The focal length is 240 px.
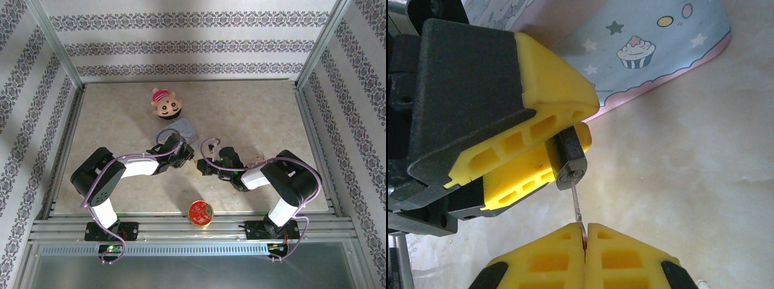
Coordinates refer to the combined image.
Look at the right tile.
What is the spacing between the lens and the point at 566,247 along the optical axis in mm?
71

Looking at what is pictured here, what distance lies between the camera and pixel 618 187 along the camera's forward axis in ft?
0.42

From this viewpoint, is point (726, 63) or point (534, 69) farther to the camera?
point (726, 63)

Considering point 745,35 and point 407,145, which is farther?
point 745,35

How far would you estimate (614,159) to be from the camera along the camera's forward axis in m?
0.14

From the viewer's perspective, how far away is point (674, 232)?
3.95 inches

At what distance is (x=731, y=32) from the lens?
0.11m

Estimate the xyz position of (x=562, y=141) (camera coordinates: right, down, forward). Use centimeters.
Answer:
(-0.8, -0.1, 10.0)

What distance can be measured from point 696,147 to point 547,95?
0.07m

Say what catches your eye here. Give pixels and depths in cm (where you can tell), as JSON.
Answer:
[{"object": "padlock", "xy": [570, 157], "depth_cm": 9.7}, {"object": "key", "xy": [576, 204]}]

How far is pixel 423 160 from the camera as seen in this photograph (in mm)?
66

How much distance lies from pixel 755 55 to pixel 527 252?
0.12 m

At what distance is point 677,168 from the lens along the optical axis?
0.11m

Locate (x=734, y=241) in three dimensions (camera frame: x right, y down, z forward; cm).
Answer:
(5.6, 3.5, 8.5)

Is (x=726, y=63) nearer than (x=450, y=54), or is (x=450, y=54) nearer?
(x=450, y=54)

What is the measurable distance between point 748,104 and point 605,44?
0.215 feet

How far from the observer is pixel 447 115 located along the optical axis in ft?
0.23

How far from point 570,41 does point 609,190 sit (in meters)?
0.08
